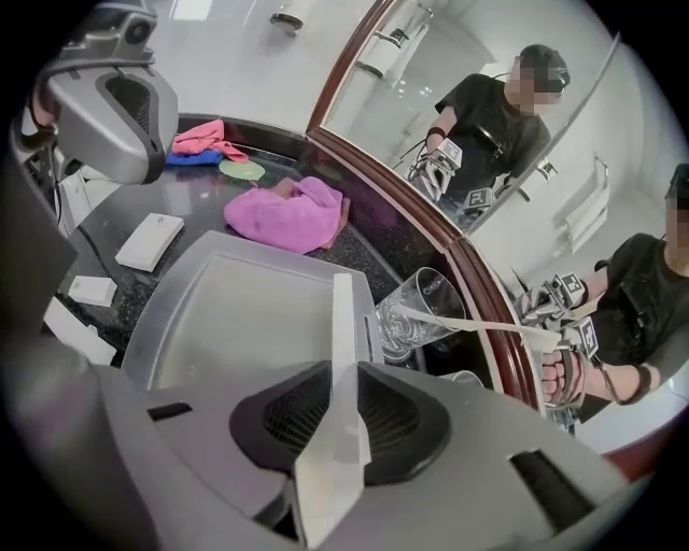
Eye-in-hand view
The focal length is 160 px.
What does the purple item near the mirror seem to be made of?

It seems to be made of soft fabric.

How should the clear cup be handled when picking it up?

Gently, with a light grip

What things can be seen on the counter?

Folded cloths, small white boxes, a translucent tray, a clear cup and a toothbrush

Depth check: is pixel (303, 129) in front of pixel (303, 336) from the camera's point of view?

no

